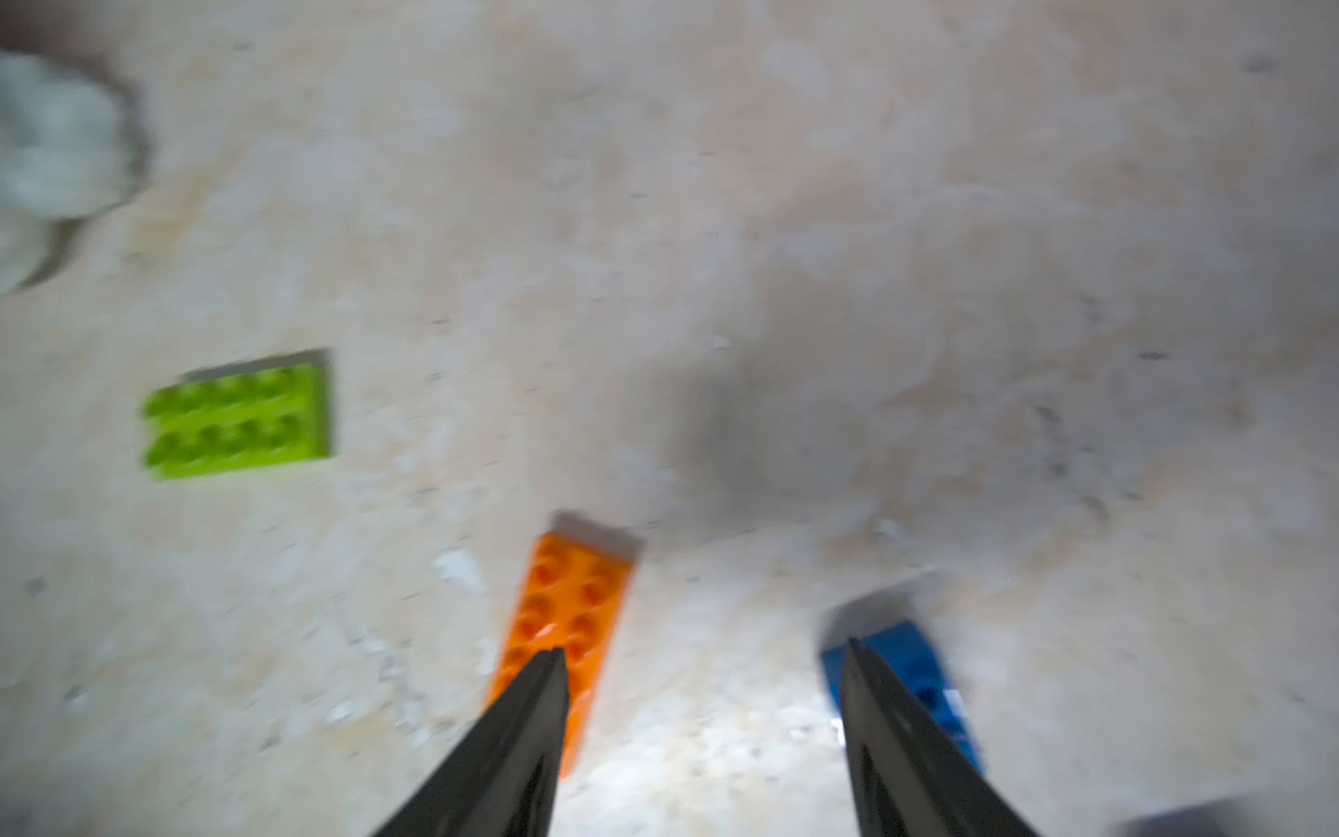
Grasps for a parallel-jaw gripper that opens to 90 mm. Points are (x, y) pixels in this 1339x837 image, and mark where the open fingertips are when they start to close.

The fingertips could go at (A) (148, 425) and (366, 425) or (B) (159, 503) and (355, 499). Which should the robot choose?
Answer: A

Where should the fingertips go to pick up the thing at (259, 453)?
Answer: [[250, 347], [262, 503]]

